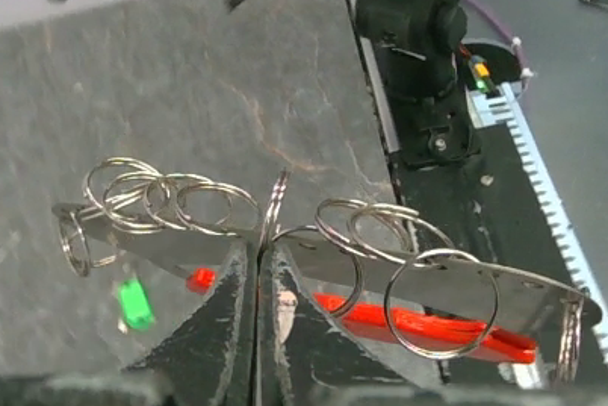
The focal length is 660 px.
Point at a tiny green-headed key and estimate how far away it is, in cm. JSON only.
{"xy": [135, 305], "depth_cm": 57.1}
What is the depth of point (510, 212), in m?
0.55
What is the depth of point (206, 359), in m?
0.08
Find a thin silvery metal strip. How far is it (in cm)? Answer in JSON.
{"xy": [501, 297], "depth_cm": 15.7}
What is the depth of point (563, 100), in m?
0.61
